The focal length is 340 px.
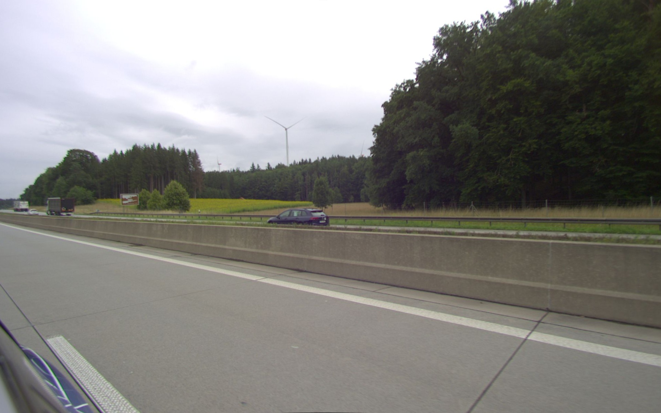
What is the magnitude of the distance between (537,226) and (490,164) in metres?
23.8

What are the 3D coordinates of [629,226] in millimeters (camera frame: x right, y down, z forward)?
(17792, 1182, 20095)

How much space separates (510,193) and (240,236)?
40.8 m

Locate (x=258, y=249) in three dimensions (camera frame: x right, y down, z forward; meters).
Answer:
(-1.84, 1.18, 9.48)

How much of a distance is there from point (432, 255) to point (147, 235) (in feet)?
41.8

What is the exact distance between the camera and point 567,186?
5053 cm

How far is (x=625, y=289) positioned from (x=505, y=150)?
4012 cm

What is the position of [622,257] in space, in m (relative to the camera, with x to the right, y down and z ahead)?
(3.87, 0.66, 4.47)

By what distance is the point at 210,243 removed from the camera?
1116cm

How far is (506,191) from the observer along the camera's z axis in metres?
41.5

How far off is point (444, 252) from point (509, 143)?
39.0m

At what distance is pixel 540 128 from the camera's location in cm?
3734

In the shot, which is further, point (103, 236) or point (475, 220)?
point (475, 220)

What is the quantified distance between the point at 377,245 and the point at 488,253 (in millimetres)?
2133

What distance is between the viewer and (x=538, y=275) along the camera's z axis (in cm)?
505

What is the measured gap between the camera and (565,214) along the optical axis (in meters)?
23.2

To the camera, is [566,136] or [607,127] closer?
[607,127]

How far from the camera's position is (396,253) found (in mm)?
6672

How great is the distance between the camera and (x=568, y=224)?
862 inches

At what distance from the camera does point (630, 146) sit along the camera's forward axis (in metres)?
34.7

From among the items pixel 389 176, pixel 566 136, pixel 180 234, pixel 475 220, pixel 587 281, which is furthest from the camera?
pixel 389 176

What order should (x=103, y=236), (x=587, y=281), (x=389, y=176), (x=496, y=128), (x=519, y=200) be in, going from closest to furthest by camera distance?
(x=587, y=281) → (x=103, y=236) → (x=496, y=128) → (x=519, y=200) → (x=389, y=176)

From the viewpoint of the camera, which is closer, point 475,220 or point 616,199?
point 475,220
